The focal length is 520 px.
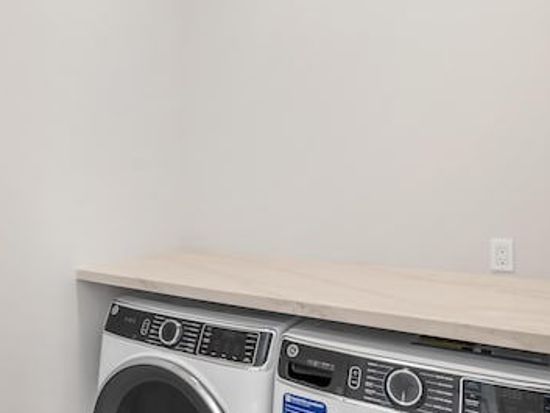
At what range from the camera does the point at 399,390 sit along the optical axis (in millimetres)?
1197

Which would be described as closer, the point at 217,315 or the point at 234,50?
the point at 217,315

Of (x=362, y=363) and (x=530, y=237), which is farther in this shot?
(x=530, y=237)

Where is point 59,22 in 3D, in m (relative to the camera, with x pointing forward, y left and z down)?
(1.54, 0.67, -0.57)

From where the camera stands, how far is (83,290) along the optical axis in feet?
5.47

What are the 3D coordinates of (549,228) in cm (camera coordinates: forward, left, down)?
(167, -82, 6)

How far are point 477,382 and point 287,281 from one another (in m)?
0.63

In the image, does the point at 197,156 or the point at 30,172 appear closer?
the point at 30,172

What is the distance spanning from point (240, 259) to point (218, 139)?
0.51 meters

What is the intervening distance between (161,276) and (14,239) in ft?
1.45

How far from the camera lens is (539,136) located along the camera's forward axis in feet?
5.47

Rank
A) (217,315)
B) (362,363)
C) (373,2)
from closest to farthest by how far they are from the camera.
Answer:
(362,363) → (217,315) → (373,2)

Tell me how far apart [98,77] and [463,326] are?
1.33m

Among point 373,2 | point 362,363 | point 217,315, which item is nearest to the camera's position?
point 362,363

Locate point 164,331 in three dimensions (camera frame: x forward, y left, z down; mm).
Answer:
(1494, 326, 363)

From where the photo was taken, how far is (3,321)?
140cm

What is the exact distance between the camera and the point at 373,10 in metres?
1.86

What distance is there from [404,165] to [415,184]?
0.07 metres

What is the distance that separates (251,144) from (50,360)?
3.54ft

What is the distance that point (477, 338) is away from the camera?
1.15 m

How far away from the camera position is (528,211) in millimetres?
1687

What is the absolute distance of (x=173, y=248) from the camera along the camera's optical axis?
7.02 feet

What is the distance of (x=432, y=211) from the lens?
1.81m
